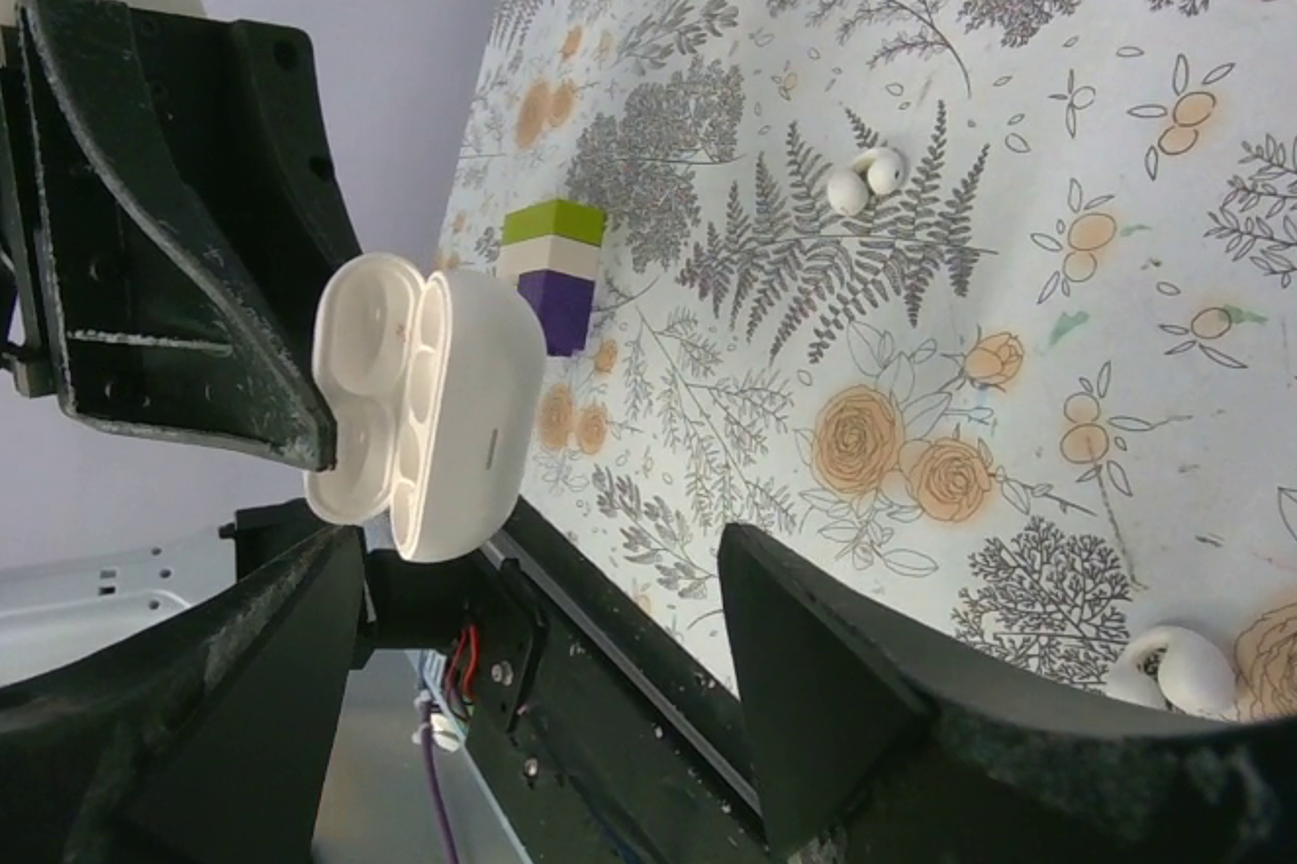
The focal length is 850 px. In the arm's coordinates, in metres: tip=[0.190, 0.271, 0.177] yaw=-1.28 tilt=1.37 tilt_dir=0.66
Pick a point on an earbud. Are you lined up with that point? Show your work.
Earbud: at (1196, 684)
Where the gripper would land if lowered straight down: (1084, 591)
Offset right in the image: about 0.026 m
Offset up in the image: about -0.025 m
Image right, in the arm's axes = (cos(yaw), sin(yaw)) = (cos(-1.28), sin(-1.28)) = (0.287, -0.958)
Image up, in the arm's axes = (-sin(yaw), cos(yaw)) = (0.958, 0.287)
Move = offset right * image right + offset up * image up = 0.026 * (0.287, -0.958) + (-0.025) * (0.958, 0.287) = (-0.016, -0.032) m
New position = tip + move = (0.190, 0.271) + (-0.016, -0.032) = (0.174, 0.239) m
Length of the move = sqrt((-0.016)^2 + (-0.032)^2) = 0.036 m
Lined up (within 0.02 m)? 0.036 >= 0.02, so no
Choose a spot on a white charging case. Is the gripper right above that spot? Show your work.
White charging case: at (428, 361)
Where the gripper would land if lowered straight down: (1084, 591)
Offset right in the image: about -0.025 m
Offset up in the image: about 0.040 m
Image right, in the arm's axes = (cos(yaw), sin(yaw)) = (cos(-1.28), sin(-1.28)) = (0.287, -0.958)
Image up, in the arm's axes = (-sin(yaw), cos(yaw)) = (0.958, 0.287)
Move = offset right * image right + offset up * image up = -0.025 * (0.287, -0.958) + 0.040 * (0.958, 0.287) = (0.031, 0.035) m
New position = tip + move = (0.190, 0.271) + (0.031, 0.035) = (0.221, 0.306) m
Length of the move = sqrt(0.031^2 + 0.035^2) = 0.047 m
Lined up (within 0.02 m)? 0.047 >= 0.02, so no
